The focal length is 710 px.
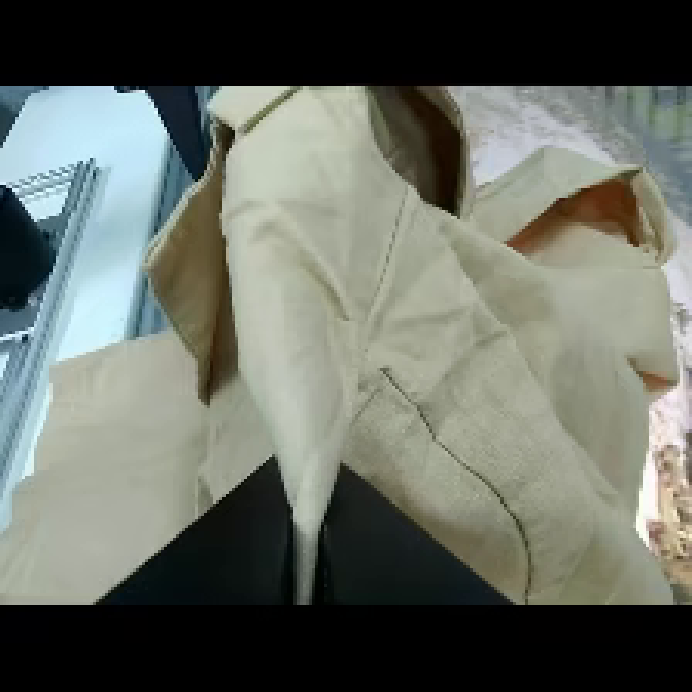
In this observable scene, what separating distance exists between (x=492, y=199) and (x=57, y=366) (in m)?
0.38

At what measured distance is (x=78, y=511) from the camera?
0.49 m

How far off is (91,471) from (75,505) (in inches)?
1.15

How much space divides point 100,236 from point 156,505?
0.38 m

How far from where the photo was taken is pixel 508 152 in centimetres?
61.0

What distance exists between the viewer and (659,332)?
42.0cm

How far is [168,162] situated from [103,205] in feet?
0.30

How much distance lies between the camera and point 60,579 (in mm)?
454

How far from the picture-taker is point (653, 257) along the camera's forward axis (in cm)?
45.9

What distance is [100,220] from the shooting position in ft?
2.52

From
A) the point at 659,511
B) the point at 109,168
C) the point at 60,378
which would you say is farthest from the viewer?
the point at 109,168

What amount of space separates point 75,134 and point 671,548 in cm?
86.7

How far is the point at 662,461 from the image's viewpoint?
0.43 meters

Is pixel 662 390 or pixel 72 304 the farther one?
pixel 72 304

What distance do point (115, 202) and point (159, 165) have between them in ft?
0.23

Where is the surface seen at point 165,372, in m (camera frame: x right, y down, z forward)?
(-0.108, -0.009, 0.562)

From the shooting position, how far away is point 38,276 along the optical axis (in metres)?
0.68

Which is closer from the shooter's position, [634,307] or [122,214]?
[634,307]

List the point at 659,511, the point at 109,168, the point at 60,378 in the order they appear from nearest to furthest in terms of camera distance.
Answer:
the point at 659,511, the point at 60,378, the point at 109,168

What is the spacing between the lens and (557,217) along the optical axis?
48.8cm

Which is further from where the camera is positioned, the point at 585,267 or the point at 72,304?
the point at 72,304

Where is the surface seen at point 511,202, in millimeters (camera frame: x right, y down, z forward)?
(144, -125, 486)

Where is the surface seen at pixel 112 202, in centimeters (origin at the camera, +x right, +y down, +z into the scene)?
(-20.9, -20.3, 78.9)
